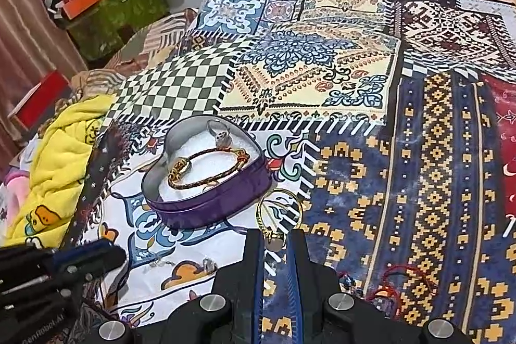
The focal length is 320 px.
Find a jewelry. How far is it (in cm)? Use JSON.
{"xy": [181, 165], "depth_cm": 25.9}
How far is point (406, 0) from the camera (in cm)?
51.5
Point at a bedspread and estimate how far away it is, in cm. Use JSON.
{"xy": [402, 88], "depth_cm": 24.7}
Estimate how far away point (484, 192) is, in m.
0.18
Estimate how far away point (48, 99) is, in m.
1.08
